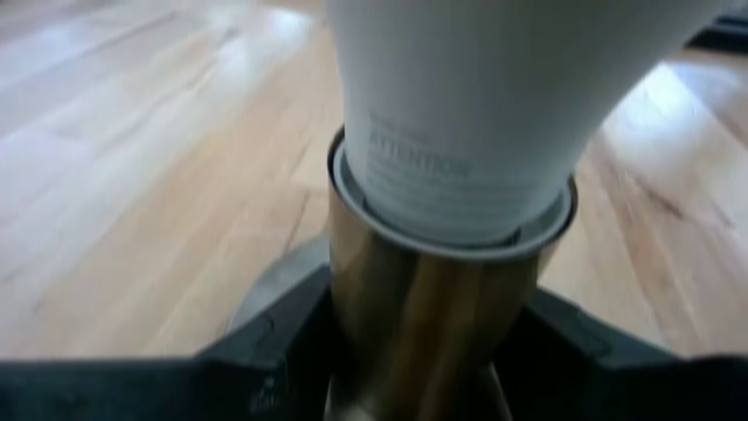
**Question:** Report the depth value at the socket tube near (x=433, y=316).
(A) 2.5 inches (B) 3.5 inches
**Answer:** A

